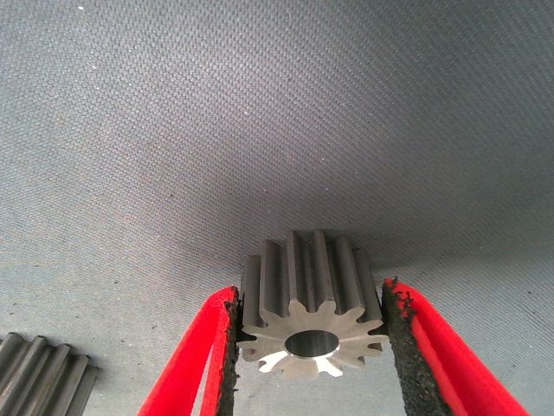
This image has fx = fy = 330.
Next: the smaller gear seen at x=311, y=304 or the larger gear seen at x=41, y=379, which is closer to the camera?
=> The closer one is the smaller gear.
Next: the spot at pixel x=437, y=111 or the spot at pixel x=282, y=242, which is closer to the camera?
=> The closer one is the spot at pixel x=437, y=111.
distance the larger gear seen at x=41, y=379 and the smaller gear seen at x=311, y=304
In centimeters, please.
=> ~11.3 centimeters
From where this photo was taken, how far away is the spot at pixel x=329, y=281? In centimeters, please.
=> Looks like 8.1 centimeters.
How far apart are the spot at pixel x=342, y=94 and the spot at pixel x=416, y=174 in real space, point to point? In centimeters, please.
=> Around 3.0 centimeters.
How far from the camera would you say the spot at pixel x=437, y=185 is? In centimeters, please.
=> That's 8.9 centimeters.
